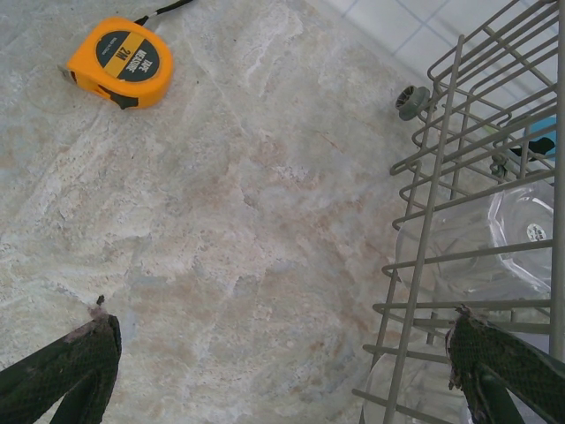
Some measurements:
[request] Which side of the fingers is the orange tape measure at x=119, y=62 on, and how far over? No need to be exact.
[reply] 4 inches left
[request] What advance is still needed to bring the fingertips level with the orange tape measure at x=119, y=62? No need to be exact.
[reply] Around 7 inches
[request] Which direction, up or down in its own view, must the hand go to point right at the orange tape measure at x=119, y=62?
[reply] Up
